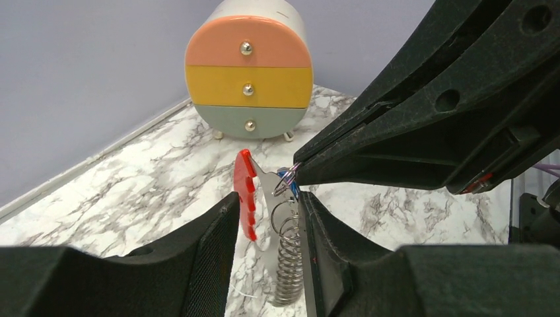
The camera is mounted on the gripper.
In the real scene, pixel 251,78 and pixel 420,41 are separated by 41.3 cm, point to point.
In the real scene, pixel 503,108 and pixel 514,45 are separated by 2.9 cm, point to point.
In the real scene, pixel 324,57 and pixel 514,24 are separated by 75.1 cm, point to point.
